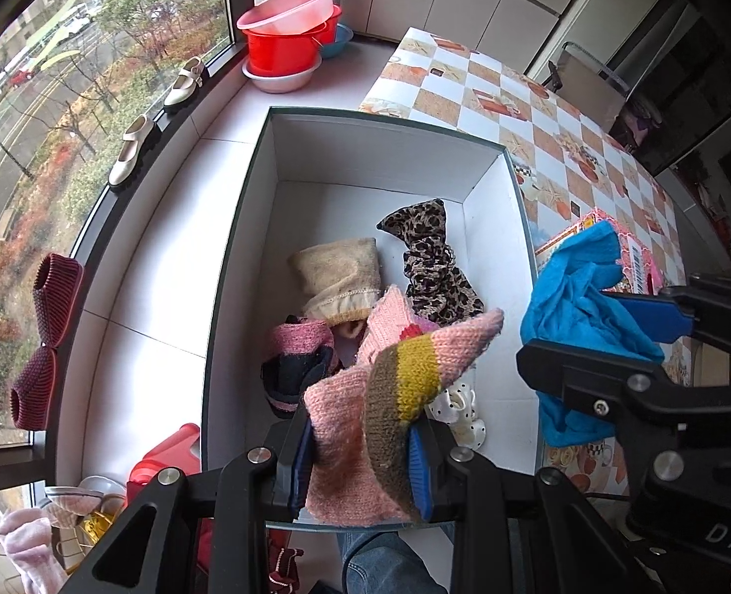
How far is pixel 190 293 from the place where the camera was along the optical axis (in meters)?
0.767

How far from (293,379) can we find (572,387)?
0.162m

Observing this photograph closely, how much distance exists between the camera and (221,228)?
2.745 feet

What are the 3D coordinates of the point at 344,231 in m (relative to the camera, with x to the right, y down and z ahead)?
(-0.019, -0.061, 0.279)

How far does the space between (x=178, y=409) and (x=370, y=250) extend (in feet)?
2.451

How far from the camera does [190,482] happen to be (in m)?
0.063

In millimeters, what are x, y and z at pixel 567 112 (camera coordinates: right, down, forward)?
(413, -387, 439)

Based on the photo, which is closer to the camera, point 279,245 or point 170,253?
point 279,245

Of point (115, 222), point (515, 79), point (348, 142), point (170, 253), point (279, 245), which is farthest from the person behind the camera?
point (170, 253)

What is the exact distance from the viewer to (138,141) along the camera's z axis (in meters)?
0.606

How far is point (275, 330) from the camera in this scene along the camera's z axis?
199mm

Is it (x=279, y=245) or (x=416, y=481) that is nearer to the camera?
(x=416, y=481)

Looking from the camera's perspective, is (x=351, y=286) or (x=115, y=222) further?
(x=115, y=222)

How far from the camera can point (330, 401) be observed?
9.3 cm

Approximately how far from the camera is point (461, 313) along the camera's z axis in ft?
0.795

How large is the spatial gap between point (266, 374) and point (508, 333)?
180 mm

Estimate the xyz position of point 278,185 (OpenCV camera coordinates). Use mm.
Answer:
(-86, -112, 283)

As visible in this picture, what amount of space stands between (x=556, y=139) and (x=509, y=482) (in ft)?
1.836

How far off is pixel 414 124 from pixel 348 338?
177mm

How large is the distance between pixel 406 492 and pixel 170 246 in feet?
3.150

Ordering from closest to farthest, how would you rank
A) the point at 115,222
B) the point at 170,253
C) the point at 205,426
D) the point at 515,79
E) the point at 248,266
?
the point at 205,426
the point at 248,266
the point at 515,79
the point at 115,222
the point at 170,253

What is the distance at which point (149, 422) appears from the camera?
64.6cm

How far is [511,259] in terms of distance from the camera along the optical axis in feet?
0.719
